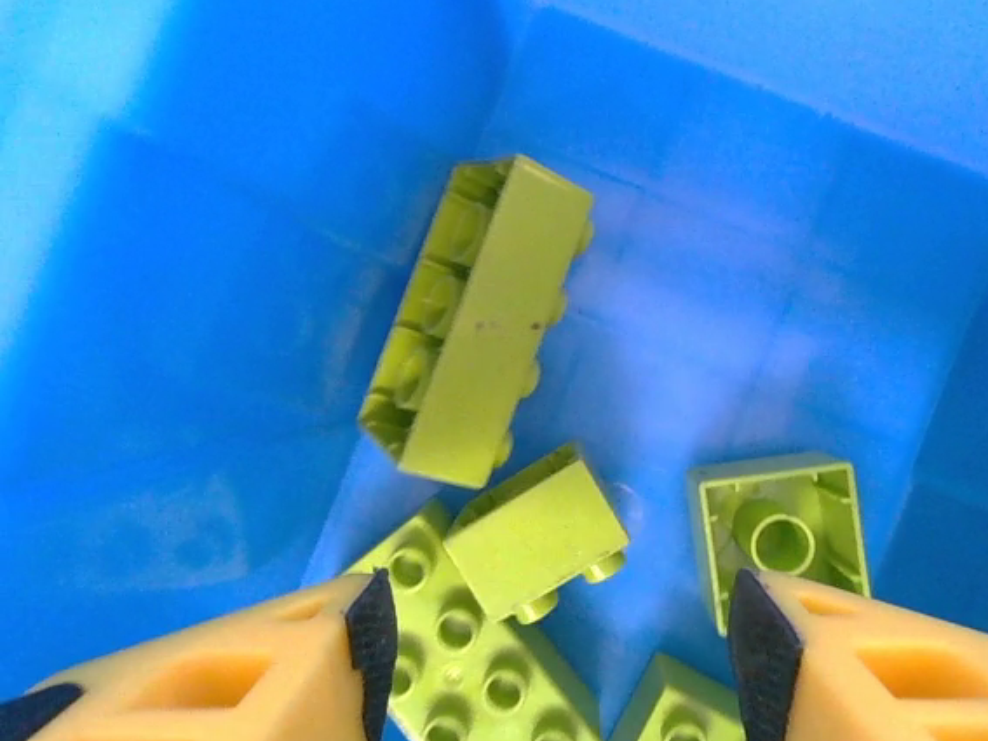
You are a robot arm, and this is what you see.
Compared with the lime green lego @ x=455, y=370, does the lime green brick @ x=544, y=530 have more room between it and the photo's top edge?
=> yes
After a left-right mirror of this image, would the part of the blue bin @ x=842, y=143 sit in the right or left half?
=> left
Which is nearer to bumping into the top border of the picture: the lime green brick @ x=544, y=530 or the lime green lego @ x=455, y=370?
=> the lime green lego
